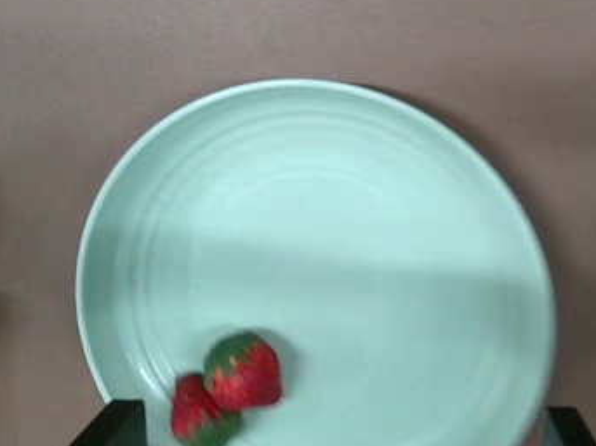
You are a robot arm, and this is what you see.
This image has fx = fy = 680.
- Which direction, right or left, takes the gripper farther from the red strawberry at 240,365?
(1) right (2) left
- (1) right
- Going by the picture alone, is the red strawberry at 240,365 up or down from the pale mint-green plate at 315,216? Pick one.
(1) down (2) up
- (1) down
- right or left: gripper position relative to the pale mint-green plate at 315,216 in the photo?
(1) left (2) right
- (2) right
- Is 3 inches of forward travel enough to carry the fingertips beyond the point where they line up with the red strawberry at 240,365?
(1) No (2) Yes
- (1) No
